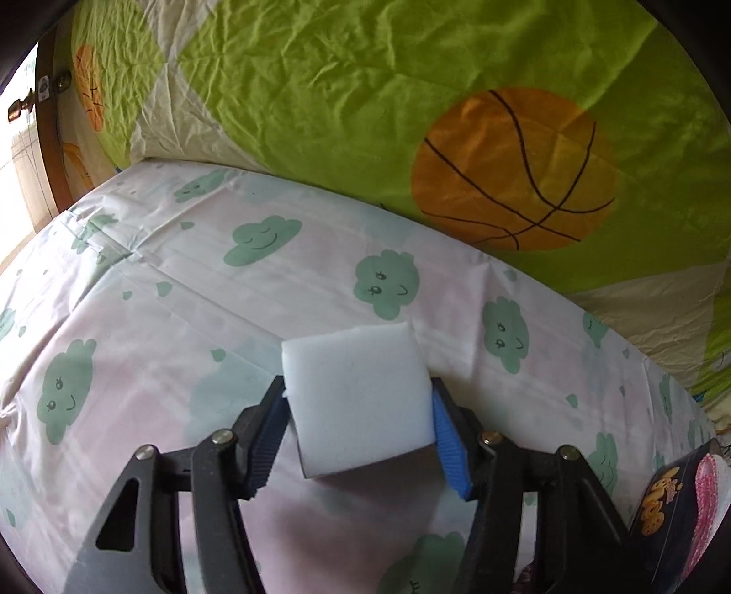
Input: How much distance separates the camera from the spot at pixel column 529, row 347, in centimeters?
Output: The camera is 17.4 centimeters from the spot at pixel column 529, row 347.
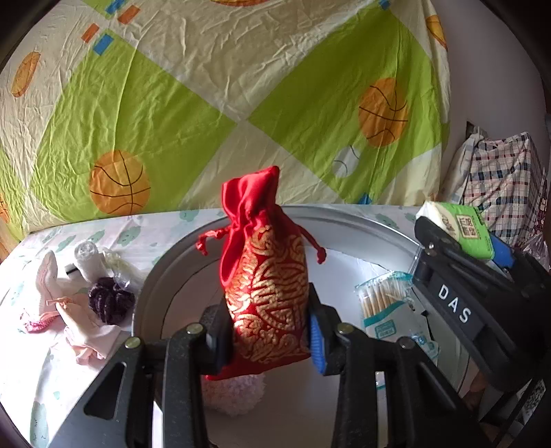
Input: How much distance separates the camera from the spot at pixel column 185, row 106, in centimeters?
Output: The camera is 27.8 centimeters from the spot at pixel column 185, row 106.
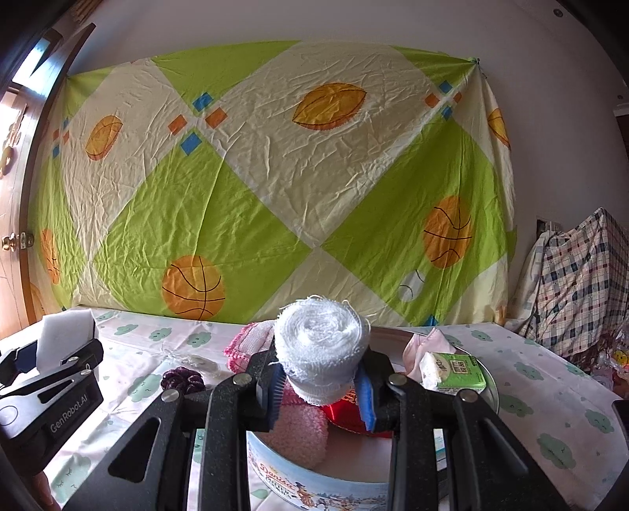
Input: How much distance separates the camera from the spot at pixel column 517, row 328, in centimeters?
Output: The camera is 48.0 centimeters from the spot at pixel column 517, row 328.
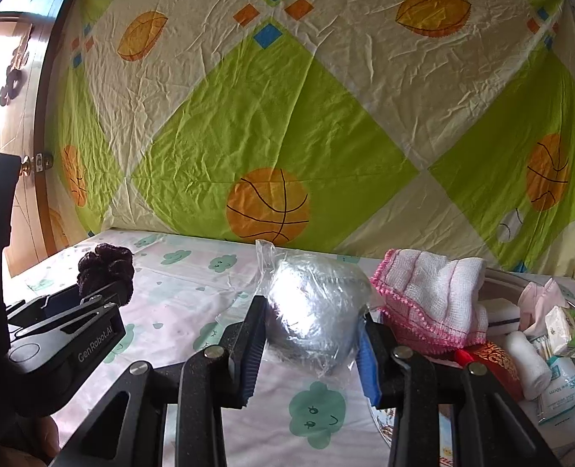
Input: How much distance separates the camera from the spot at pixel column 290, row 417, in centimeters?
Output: The camera is 16.2 centimeters from the spot at pixel column 290, row 417.
